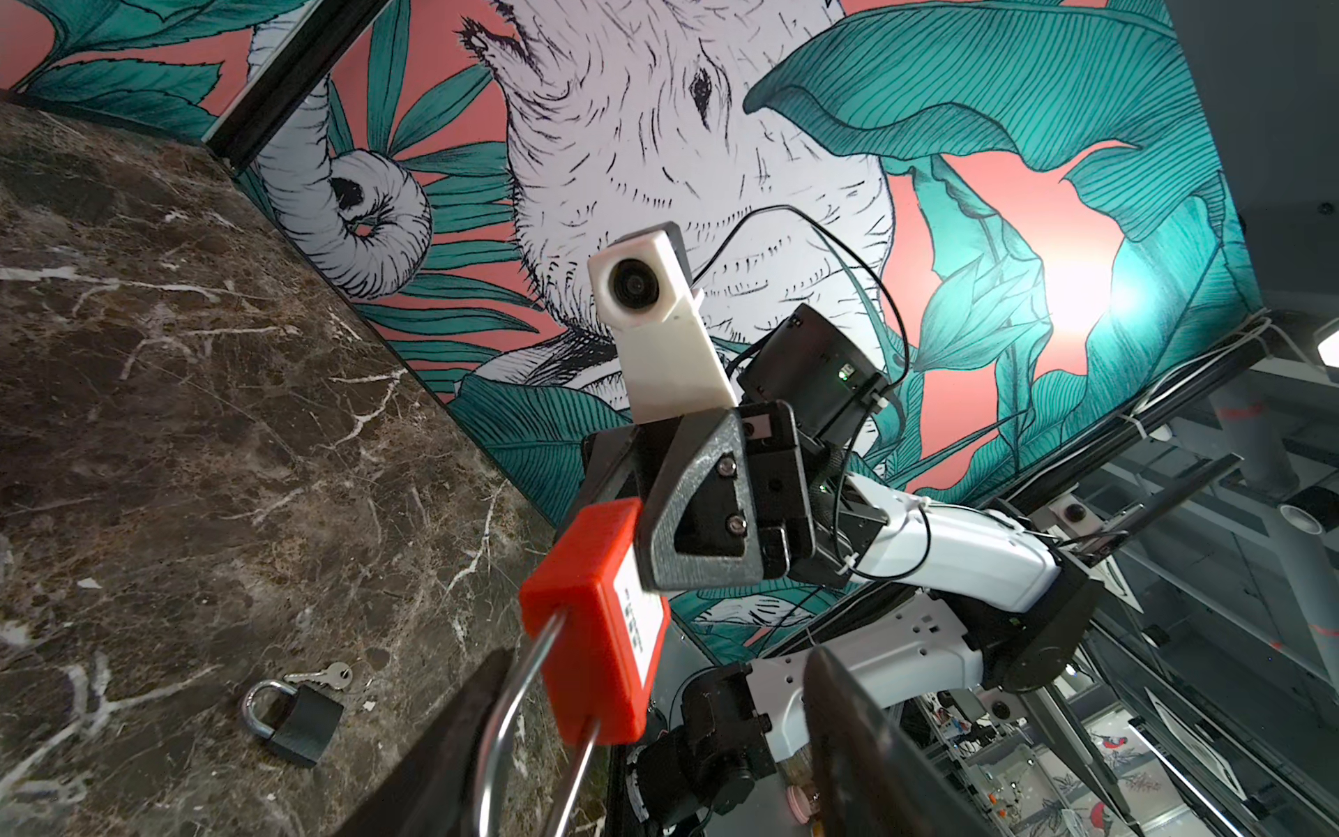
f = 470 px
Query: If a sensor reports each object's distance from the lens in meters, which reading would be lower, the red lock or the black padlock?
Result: the red lock
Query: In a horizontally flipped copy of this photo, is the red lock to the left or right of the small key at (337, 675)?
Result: left
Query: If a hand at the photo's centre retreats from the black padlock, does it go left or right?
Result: right
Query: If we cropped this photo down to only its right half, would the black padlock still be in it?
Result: no
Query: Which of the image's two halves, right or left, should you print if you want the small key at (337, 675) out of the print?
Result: right
